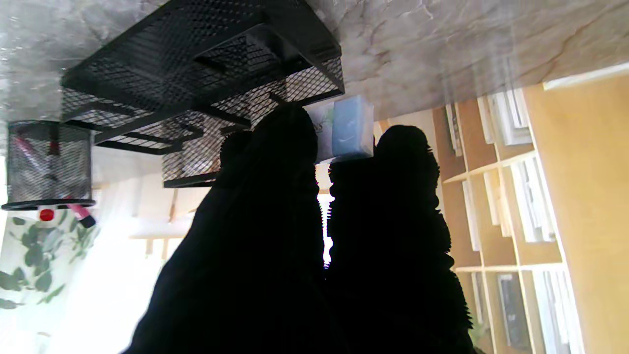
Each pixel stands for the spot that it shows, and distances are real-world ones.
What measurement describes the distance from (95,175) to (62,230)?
360mm

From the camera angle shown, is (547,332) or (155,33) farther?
(547,332)

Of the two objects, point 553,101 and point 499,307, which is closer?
point 499,307

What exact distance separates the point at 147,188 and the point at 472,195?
763mm

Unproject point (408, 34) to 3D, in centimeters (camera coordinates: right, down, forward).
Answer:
(7.9, -11.4, 20.8)

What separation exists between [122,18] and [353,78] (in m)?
0.195

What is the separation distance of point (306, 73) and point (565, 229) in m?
0.323

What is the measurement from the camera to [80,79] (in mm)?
208

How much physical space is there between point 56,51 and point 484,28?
0.320 meters

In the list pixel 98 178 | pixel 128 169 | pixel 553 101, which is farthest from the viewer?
pixel 98 178

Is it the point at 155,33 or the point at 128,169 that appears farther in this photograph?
the point at 128,169

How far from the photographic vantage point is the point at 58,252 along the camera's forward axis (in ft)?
2.723

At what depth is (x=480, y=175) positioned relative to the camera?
0.339m

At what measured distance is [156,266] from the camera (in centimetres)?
66.5

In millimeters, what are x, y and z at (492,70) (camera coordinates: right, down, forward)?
(197, -117, 282)

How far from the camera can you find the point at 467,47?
0.234 meters

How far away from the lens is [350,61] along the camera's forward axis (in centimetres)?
24.1

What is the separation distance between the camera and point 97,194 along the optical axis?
0.830m

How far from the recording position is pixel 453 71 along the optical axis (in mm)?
277

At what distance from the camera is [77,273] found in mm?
776

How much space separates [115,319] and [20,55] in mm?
704

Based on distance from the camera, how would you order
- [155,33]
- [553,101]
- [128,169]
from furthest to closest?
[128,169] → [553,101] → [155,33]

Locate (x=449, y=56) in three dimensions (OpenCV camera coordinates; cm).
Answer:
(13.1, -11.4, 24.6)
